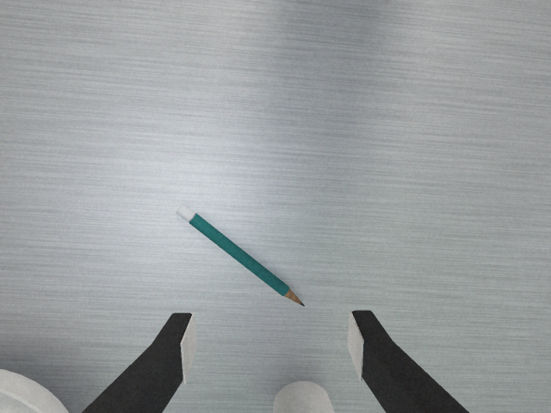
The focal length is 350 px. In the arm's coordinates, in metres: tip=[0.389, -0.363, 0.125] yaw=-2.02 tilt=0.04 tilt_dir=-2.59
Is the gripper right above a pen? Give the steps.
Pen: at (236, 252)
Where the gripper would land: (265, 235)
Gap right in the image ≈ -0.022 m
Gap up in the image ≈ -0.010 m
Image right, in the arm's axes = (cos(yaw), sin(yaw)) = (cos(-2.02), sin(-2.02)) = (-0.434, -0.901)
Image up, in the arm's axes = (-sin(yaw), cos(yaw)) = (0.901, -0.434)
Move = gap right × image right + gap up × image up = -0.022 × (-0.434, -0.901) + (-0.010) × (0.901, -0.434) = (0.001, 0.024) m
Target = tip + move = (0.389, -0.363) + (0.001, 0.024) = (0.390, -0.339) m
Length of the move = √(0.001² + 0.024²) = 0.024 m
Lined up (within 0.02 m)? 0.024 ≥ 0.02, so no
